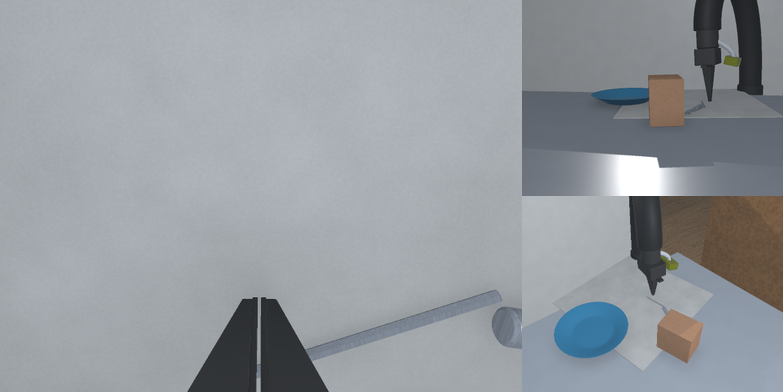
distance camera the spot at <340, 86>
Tell me briefly.
The depth of the spot at <340, 86> is 10.3 cm.
What's the distance from my viewpoint to the spot at <27, 132>? Use a full sentence.
The z-distance from the camera to the spot at <27, 132> is 10.5 cm.
how far away is the spot at <261, 97> from the spot at <195, 33>
Use a full sentence.
The spot at <195, 33> and the spot at <261, 97> are 2.5 cm apart.
Estimate depth: the spot at <169, 85>. Use a full sentence.
In this image, the depth of the spot at <169, 85> is roughly 10.3 cm.
Camera-to-spot at <398, 45> range? Use a full sentence.
The camera sees the spot at <398, 45> at a depth of 10.1 cm.
Quick one: depth of the spot at <79, 70>? Use a full sentence.
Seen from the camera, the spot at <79, 70> lies at a depth of 10.2 cm.
